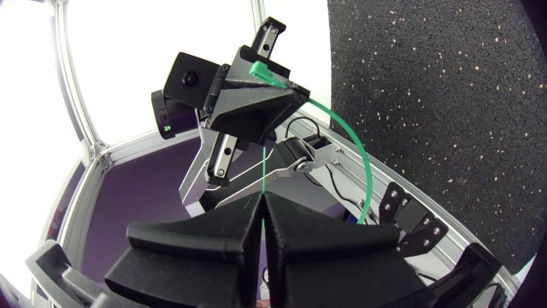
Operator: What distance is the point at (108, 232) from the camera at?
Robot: ~44.5in
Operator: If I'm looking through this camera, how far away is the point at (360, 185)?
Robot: ~15.8in
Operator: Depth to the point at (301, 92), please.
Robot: ~3.5in
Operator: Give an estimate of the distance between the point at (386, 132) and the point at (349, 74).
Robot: ~5.6in
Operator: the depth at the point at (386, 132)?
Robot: ~12.6in
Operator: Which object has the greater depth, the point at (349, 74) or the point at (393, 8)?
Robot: the point at (349, 74)
